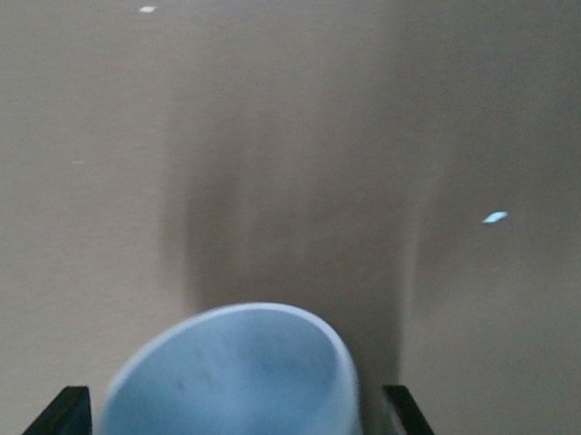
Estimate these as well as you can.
The cup at (236, 425) sits 17.6 centimeters from the camera.
The point at (524, 245) sits 20.4 centimeters from the camera.
The point at (282, 408) sits 17.8 centimeters from the camera.
The point at (451, 425) sits 21.3 centimeters from the camera.
The point at (264, 353) sits 18.0 centimeters from the camera.
The point at (46, 412) sits 12.7 centimeters from the camera.
